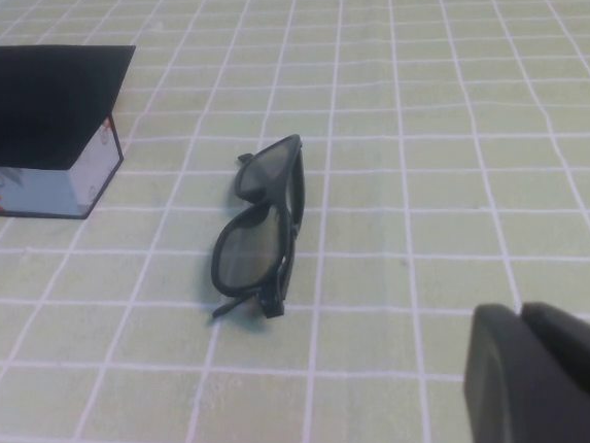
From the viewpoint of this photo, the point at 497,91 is 49.0 centimetres away.
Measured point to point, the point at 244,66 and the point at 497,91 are 21.0 centimetres apart.
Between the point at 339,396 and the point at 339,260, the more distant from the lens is the point at 339,260.
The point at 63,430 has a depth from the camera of 26.3 centimetres.
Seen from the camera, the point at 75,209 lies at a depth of 37.7 centimetres.
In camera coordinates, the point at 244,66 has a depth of 54.2 centimetres.
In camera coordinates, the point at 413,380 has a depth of 27.9 centimetres.
